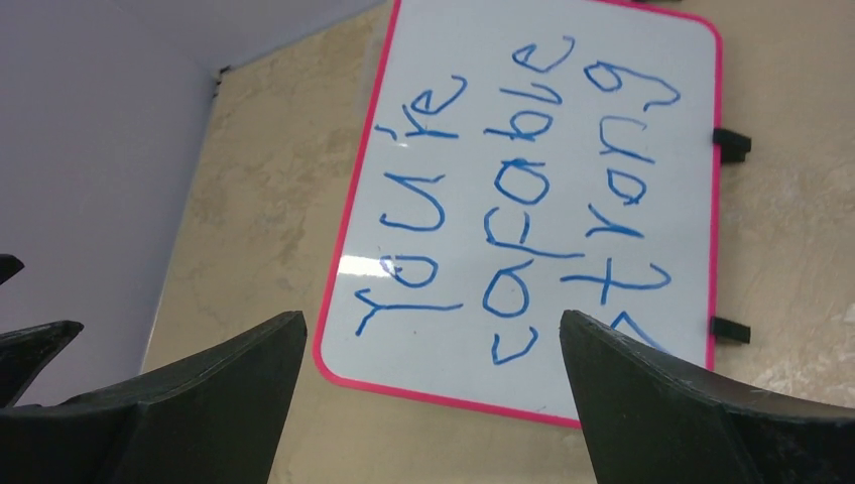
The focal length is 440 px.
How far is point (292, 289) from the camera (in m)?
0.573
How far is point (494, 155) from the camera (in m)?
0.334
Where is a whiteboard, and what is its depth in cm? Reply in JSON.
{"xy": [532, 199], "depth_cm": 32.8}
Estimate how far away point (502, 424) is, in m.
0.390
